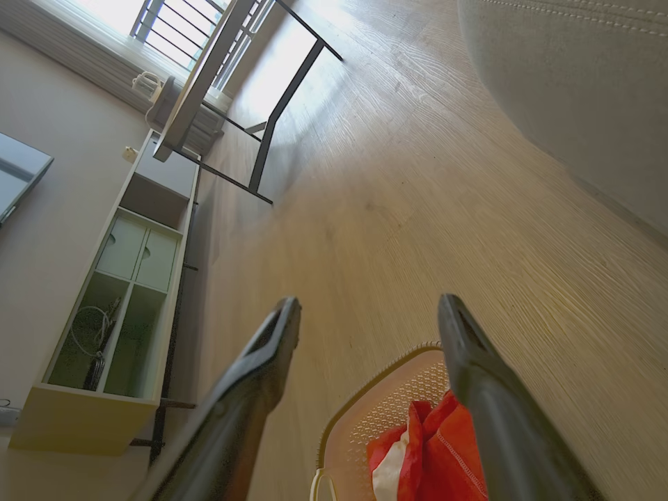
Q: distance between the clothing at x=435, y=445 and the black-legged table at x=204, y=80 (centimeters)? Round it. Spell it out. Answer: one hundred twenty centimetres
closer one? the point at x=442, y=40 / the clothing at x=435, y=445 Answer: the clothing at x=435, y=445
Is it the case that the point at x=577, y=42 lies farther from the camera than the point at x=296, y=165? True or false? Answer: false
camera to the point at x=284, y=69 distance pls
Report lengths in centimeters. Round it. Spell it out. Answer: two hundred nineteen centimetres
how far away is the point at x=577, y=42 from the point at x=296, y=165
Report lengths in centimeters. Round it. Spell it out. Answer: one hundred twenty-eight centimetres
